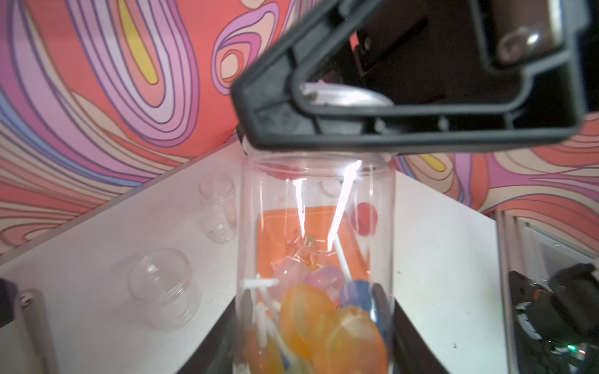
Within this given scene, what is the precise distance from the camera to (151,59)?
40.0 cm

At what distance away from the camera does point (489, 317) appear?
37.5cm

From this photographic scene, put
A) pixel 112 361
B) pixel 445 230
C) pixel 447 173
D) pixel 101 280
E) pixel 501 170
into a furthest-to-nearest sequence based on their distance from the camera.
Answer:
pixel 447 173 → pixel 501 170 → pixel 445 230 → pixel 101 280 → pixel 112 361

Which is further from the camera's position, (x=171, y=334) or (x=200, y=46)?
(x=200, y=46)

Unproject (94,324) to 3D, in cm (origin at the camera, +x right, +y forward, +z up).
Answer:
(-27.9, 28.4, -17.9)

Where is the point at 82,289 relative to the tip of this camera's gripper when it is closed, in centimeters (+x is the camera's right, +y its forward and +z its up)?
(-32.2, 21.4, -9.6)

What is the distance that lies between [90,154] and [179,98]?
0.640 ft

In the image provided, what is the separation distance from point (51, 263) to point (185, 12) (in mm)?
470

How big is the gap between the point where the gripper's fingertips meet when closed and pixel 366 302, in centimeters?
3.8

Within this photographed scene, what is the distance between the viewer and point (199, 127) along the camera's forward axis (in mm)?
549

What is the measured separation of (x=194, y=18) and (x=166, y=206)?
36.6cm

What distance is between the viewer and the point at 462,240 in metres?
0.491

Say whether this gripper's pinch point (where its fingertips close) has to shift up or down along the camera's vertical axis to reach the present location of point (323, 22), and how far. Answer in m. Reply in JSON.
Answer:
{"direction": "up", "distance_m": 0.085}

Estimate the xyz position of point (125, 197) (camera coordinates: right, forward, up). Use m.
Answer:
(-0.367, 0.438, -0.026)

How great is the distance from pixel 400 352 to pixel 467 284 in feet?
1.556

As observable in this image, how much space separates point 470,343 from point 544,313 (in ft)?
0.454

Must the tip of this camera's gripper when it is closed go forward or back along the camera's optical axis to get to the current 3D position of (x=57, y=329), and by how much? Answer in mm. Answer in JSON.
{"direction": "forward", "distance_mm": 179}

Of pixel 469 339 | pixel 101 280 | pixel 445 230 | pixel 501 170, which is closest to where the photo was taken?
pixel 101 280

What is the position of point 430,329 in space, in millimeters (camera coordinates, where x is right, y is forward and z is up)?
(215, 345, -225)

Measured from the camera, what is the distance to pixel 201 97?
0.516 m

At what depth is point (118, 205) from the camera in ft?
1.366

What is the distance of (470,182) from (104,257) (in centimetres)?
86.0

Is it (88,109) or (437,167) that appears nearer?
(88,109)

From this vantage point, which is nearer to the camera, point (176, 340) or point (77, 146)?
point (176, 340)

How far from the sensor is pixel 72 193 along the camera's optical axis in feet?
1.262

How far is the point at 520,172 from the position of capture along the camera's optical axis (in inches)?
20.68

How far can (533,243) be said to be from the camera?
51.7 centimetres
